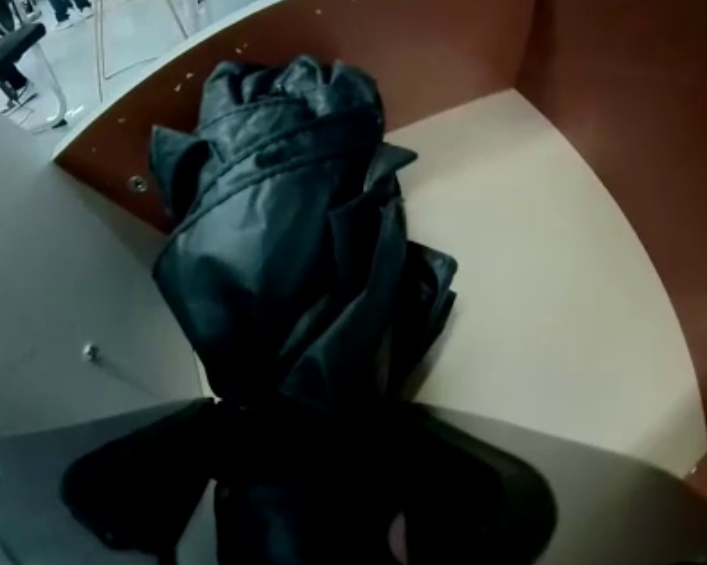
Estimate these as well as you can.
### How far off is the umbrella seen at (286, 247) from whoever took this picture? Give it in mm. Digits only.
79

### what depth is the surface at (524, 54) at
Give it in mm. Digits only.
129

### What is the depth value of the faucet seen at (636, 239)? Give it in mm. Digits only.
No faucet visible

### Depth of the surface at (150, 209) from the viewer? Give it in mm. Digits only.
128

